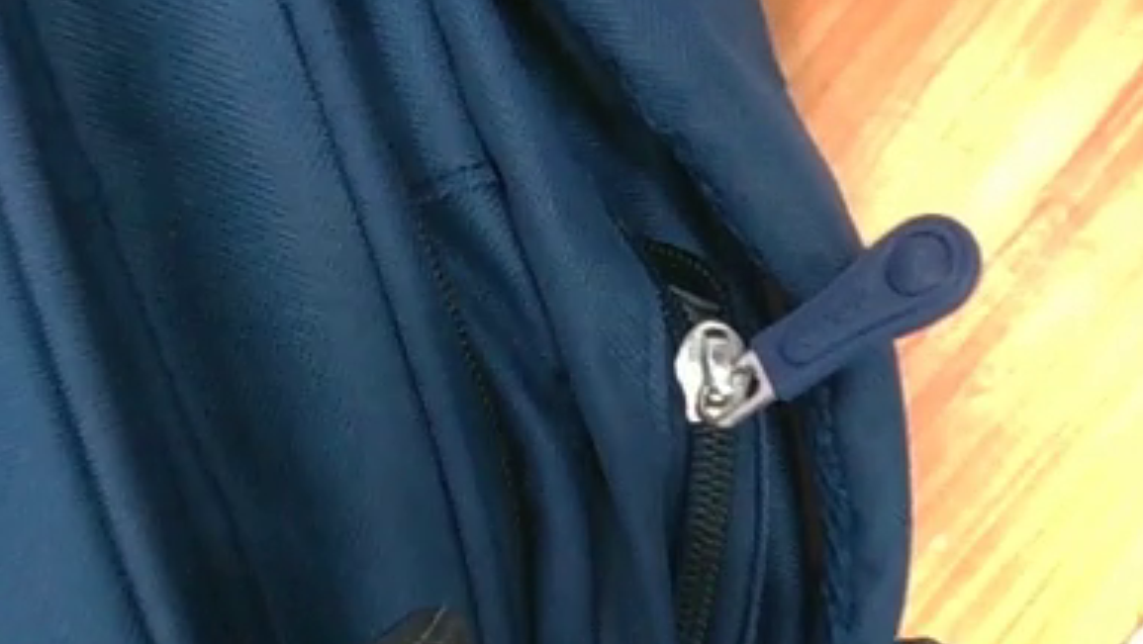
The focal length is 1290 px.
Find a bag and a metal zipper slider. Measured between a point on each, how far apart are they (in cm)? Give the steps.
Bag: pixel (170, 230), depth ≈ 15.3 cm
Metal zipper slider: pixel (904, 286), depth ≈ 16.2 cm
Offset in the image plane ≈ 8.9 cm
Depth offset = 16.2 − 15.3 = 0.9 cm
Straight-line distance = √(offset in the image plane² + depth offset²) = √(8.9² + 0.9²) = 8.9 cm
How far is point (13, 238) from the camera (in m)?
0.14
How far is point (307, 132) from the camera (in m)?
0.15
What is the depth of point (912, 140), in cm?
22.6
